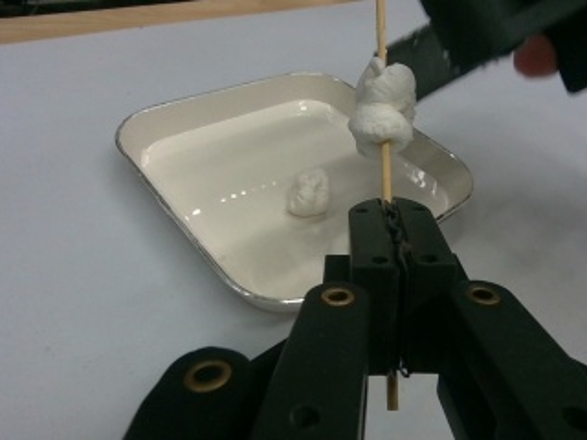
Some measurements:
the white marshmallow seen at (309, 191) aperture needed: 2.0cm
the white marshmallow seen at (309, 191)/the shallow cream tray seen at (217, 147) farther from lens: The shallow cream tray
